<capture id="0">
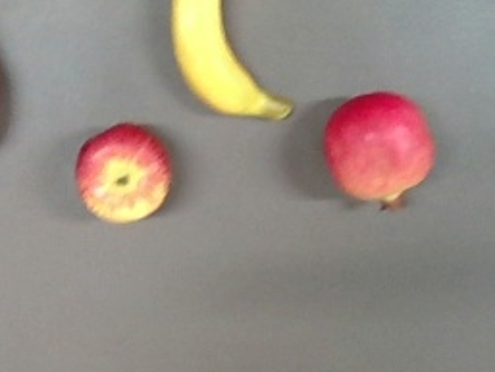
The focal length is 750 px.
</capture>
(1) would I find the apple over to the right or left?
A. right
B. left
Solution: B. left
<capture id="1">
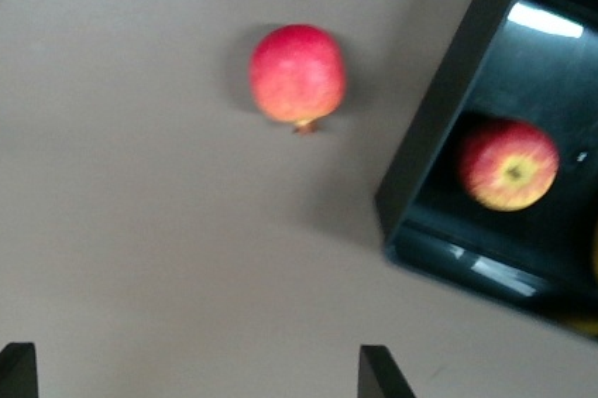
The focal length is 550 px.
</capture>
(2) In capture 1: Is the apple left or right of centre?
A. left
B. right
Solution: B. right
